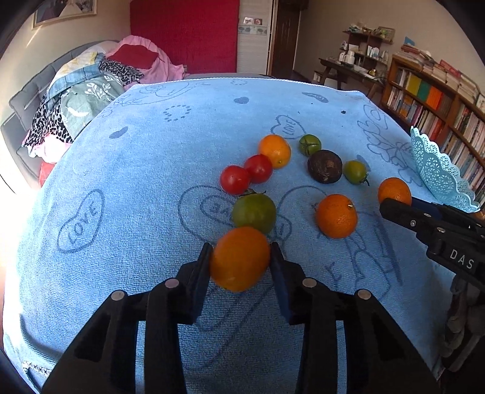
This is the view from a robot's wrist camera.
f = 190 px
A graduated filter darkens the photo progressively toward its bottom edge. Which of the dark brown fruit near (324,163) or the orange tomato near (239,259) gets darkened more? the orange tomato
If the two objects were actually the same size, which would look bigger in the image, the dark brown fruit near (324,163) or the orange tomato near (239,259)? the orange tomato
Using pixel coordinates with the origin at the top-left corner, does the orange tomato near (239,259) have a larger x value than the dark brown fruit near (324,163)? no
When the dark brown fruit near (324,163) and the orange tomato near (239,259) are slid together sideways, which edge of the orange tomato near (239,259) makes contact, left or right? right
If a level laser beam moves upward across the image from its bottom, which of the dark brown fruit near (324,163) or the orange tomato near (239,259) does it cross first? the orange tomato
